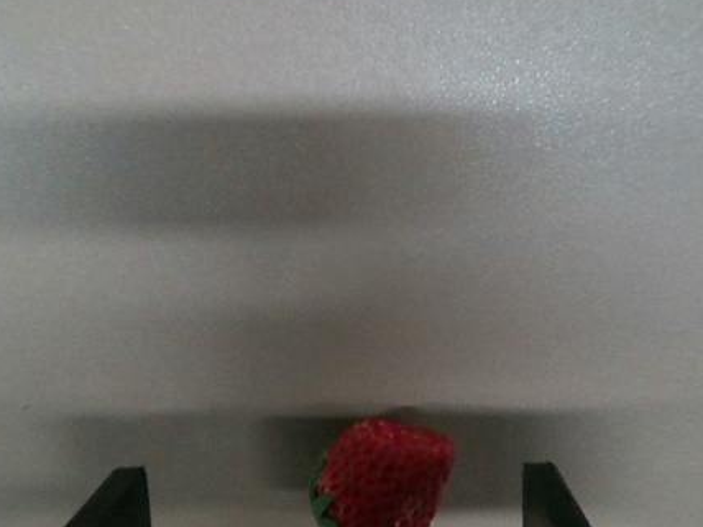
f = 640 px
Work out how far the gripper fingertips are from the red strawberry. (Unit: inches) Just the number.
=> 0.8
